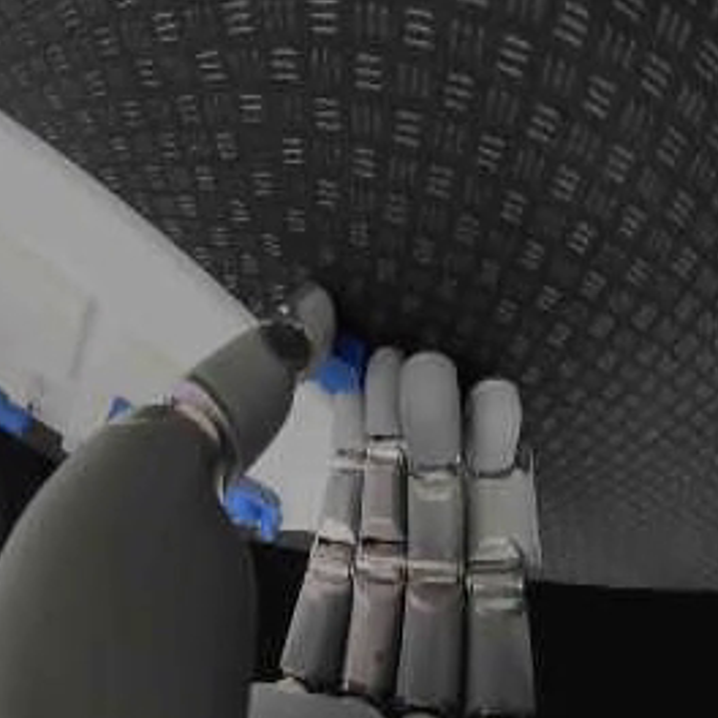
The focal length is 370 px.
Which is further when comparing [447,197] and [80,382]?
[80,382]

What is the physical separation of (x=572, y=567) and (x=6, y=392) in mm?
485

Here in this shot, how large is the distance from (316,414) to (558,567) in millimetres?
189

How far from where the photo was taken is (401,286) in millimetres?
109

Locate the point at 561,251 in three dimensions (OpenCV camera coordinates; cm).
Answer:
(5.1, -2.3, 8.8)

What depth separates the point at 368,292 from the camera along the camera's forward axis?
113 mm

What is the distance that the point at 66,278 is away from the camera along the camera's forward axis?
122 mm

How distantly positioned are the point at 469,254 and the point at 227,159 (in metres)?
0.064

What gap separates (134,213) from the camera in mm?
105

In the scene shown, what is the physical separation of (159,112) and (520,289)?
0.329ft

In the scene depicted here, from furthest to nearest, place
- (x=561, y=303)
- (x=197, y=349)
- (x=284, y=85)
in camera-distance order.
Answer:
1. (x=197, y=349)
2. (x=561, y=303)
3. (x=284, y=85)

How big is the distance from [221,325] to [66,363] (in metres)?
0.131

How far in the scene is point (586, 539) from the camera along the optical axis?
0.183m

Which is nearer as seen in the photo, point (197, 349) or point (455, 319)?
point (455, 319)

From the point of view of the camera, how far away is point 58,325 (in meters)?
0.145

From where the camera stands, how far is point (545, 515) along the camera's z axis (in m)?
0.177

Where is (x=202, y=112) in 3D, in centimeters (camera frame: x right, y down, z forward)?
(-3.5, -5.1, 8.1)

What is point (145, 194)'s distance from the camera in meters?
0.100

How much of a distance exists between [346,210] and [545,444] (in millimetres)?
105

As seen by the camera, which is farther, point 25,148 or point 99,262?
point 99,262

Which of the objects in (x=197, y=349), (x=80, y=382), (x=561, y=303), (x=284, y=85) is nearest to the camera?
(x=284, y=85)

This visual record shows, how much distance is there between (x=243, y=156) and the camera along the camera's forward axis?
0.089 m

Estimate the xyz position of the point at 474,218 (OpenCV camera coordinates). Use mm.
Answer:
(29, -28, 90)
